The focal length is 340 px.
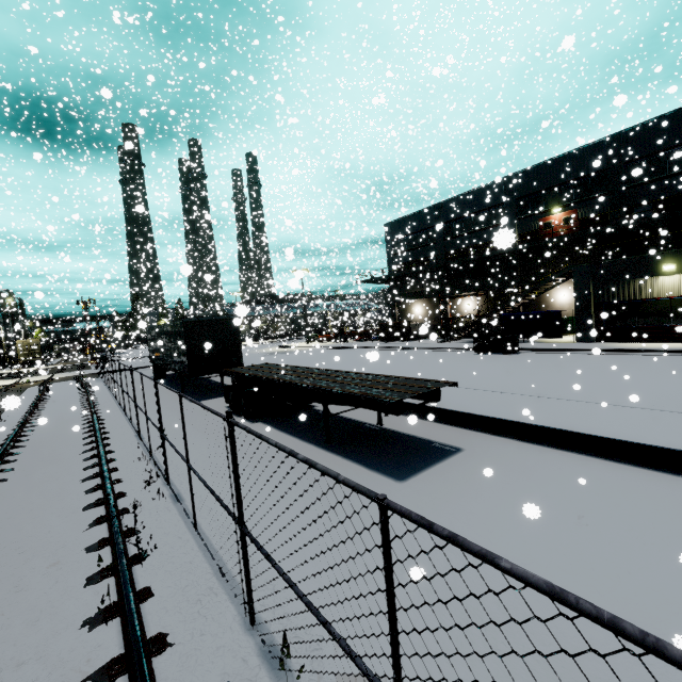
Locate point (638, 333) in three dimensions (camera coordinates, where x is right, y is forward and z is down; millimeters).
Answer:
(17305, 19812, -464)

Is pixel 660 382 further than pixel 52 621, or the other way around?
pixel 660 382

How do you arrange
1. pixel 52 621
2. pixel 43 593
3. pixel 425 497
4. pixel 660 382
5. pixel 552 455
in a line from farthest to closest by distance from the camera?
pixel 660 382, pixel 552 455, pixel 425 497, pixel 43 593, pixel 52 621

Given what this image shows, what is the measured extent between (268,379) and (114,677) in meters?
8.33

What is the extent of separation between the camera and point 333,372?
11094mm

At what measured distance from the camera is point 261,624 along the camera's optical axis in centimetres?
330

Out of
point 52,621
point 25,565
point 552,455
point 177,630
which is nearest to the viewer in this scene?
point 177,630

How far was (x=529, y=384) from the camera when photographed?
13008 millimetres

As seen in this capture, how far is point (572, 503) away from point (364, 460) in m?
3.96

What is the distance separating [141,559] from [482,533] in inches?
181

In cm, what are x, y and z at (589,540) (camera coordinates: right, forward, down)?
(335, 459, 269)

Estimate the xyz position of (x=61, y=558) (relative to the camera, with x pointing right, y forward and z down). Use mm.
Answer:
(-3717, 4531, 2896)

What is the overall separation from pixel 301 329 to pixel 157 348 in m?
43.2

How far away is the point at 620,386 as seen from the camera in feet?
37.8

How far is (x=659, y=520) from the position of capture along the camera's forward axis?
488 centimetres

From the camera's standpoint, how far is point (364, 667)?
1.82 meters

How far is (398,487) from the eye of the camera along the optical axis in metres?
6.47

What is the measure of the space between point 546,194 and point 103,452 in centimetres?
3584

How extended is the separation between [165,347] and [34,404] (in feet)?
22.1

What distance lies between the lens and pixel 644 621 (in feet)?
11.1

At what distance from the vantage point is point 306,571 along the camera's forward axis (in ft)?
13.3

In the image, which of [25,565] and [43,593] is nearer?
[43,593]

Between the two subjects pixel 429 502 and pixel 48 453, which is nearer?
pixel 429 502
